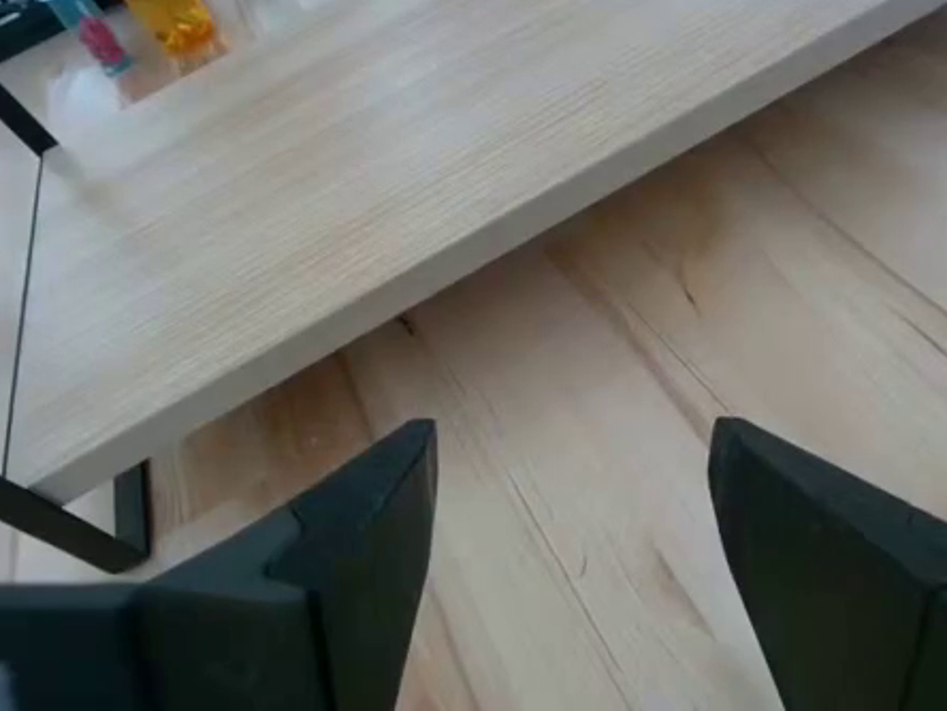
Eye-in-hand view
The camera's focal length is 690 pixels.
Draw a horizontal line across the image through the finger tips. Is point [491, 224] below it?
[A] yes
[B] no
[B]
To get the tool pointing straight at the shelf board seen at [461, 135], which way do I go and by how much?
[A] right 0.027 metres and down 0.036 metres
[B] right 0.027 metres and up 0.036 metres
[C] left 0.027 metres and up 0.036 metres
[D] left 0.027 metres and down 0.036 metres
[C]
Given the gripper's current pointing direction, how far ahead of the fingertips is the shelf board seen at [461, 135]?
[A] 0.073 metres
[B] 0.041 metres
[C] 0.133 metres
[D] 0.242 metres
[C]
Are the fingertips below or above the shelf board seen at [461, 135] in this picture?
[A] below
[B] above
[A]
